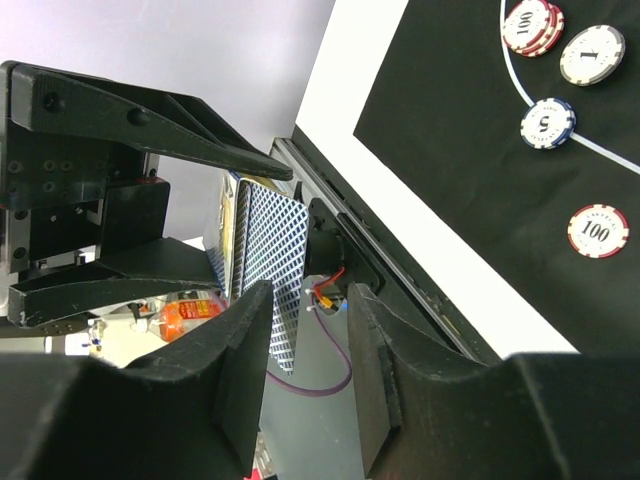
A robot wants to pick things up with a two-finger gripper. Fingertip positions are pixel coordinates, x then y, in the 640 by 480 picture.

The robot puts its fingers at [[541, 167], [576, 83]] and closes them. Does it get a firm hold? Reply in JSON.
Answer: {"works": false, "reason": "blocked"}

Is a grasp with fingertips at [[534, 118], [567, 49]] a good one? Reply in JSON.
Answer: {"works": false, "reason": "finger_hits_object"}

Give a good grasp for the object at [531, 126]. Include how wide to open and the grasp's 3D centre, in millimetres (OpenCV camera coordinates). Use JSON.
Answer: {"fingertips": [[515, 108], [589, 147]], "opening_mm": 75, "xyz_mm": [191, -92, 321]}

